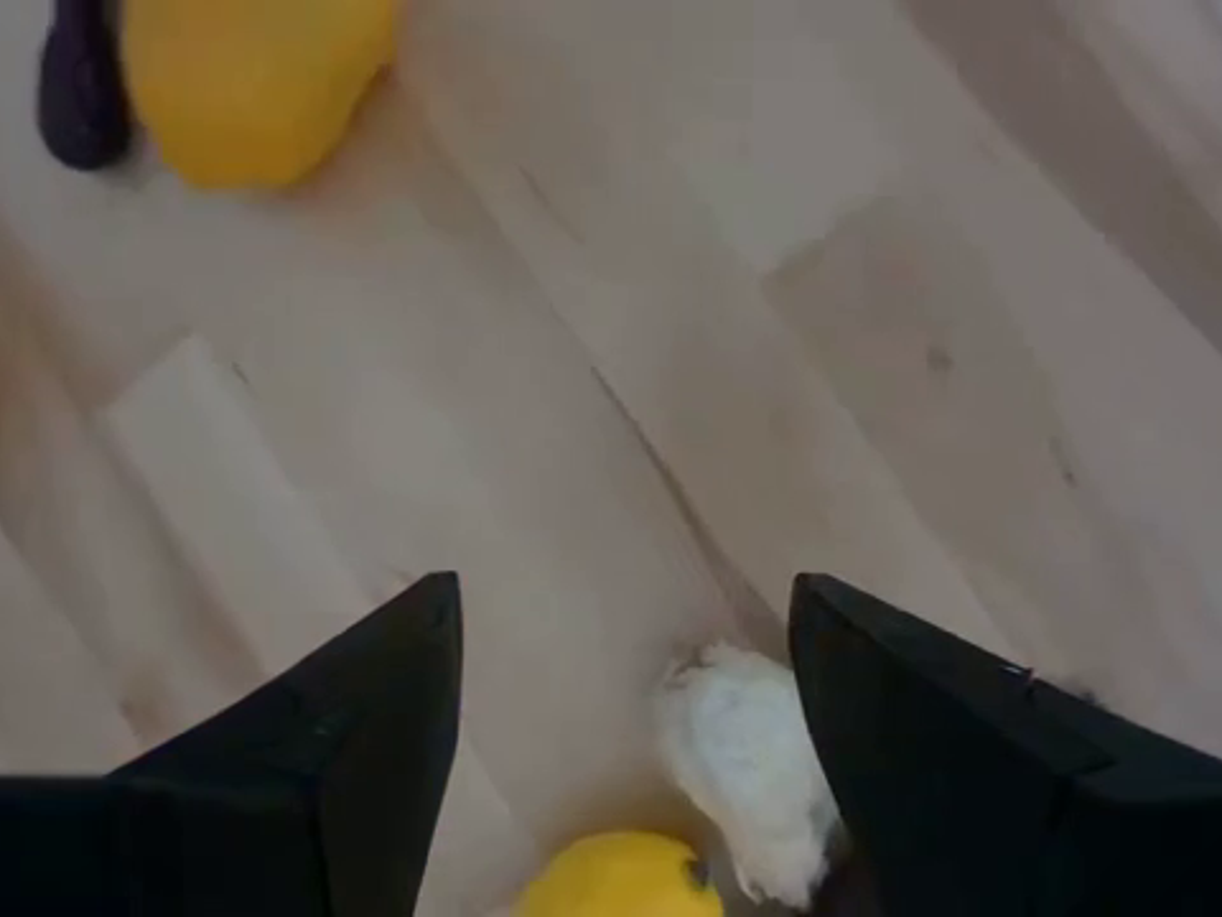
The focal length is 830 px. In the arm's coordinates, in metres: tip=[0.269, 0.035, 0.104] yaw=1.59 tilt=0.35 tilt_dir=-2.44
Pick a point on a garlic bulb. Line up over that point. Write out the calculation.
Garlic bulb: pixel (752, 747)
Where the gripper would land: (694, 498)
Offset right in the picture ≈ 0.016 m
Offset up in the picture ≈ -0.053 m
Picture right, in the arm's axes = (cos(yaw), sin(yaw)) = (cos(1.59), sin(1.59)) = (-0.019, 1.000)
Picture up, in the arm's axes = (-sin(yaw), cos(yaw)) = (-1.000, -0.019)
Move = offset right × picture right + offset up × picture up = 0.016 × (-0.019, 1.000) + (-0.053) × (-1.000, -0.019) = (0.053, 0.017) m
Goal = tip + move = (0.269, 0.035) + (0.053, 0.017) = (0.322, 0.052) m
Length of the move = √(0.053² + 0.017²) = 0.056 m
Lined up already (within 0.02 m)? 0.056 ≥ 0.02, so no
